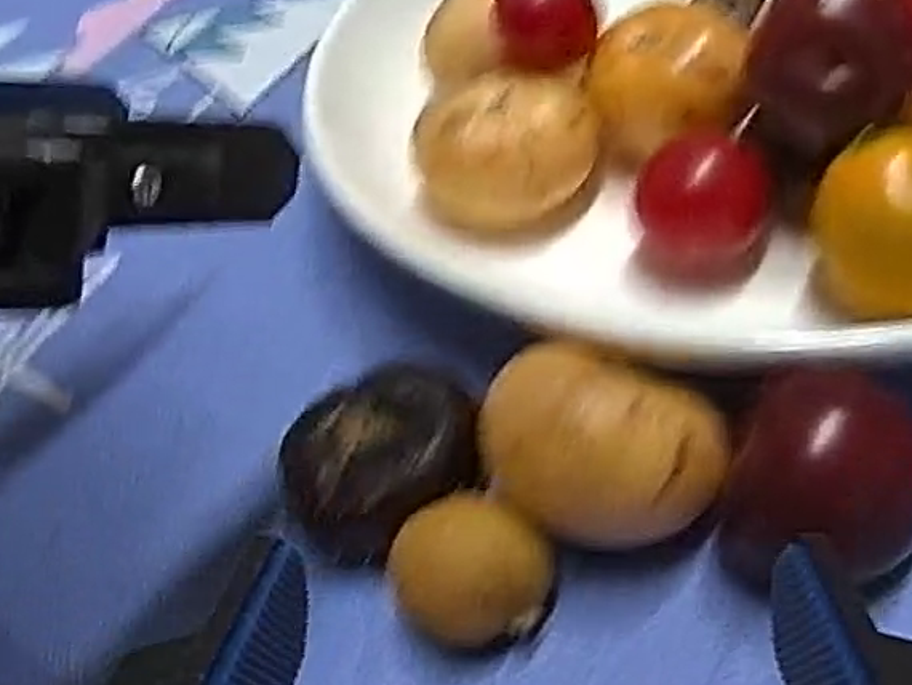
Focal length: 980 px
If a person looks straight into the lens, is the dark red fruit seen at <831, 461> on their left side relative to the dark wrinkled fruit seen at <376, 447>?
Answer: yes
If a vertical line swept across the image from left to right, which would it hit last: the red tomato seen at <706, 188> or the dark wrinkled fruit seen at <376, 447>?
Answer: the red tomato
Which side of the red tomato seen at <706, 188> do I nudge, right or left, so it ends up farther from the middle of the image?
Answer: left
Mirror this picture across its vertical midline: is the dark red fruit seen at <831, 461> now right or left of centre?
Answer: left
